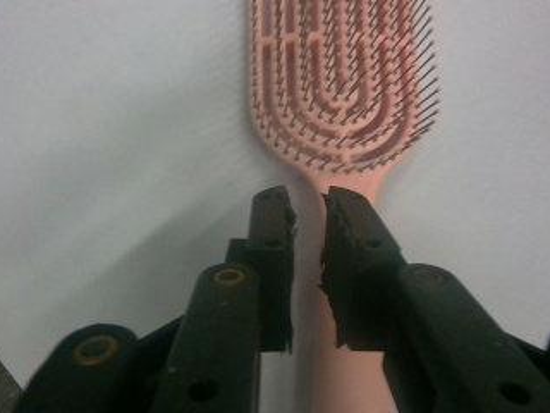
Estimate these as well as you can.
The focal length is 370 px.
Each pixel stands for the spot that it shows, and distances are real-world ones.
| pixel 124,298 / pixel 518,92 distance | 19 centimetres |
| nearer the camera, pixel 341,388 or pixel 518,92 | pixel 341,388 |
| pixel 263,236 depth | 9 centimetres |
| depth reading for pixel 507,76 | 17 centimetres |
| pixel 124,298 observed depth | 15 centimetres |
